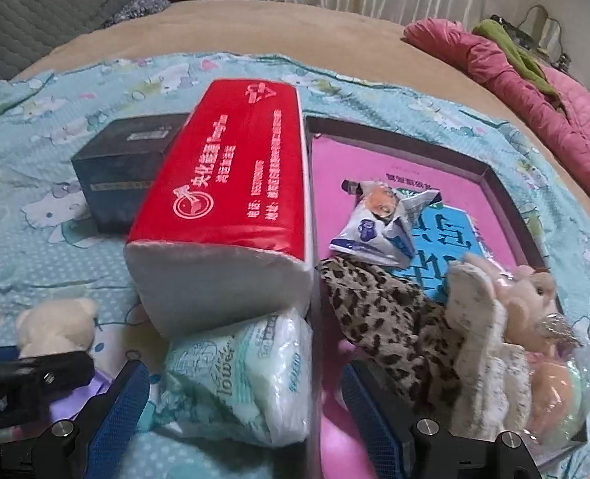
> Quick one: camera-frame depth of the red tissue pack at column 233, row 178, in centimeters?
13.3 cm
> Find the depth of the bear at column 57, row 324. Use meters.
0.128 m
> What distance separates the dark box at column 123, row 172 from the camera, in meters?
0.187 m
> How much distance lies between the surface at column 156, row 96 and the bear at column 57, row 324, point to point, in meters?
0.364 m
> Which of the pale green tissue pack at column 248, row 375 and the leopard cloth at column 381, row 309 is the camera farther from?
The leopard cloth
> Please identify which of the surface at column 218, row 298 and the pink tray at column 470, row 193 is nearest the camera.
The surface at column 218, row 298
